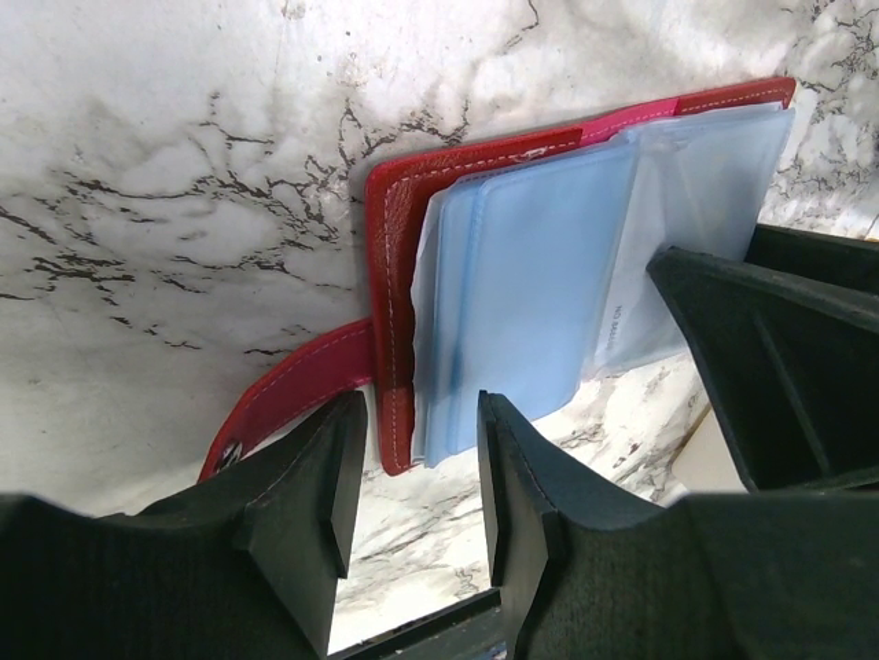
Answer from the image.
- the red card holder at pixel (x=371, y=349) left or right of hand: left
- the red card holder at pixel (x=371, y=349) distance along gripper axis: 0.007 m
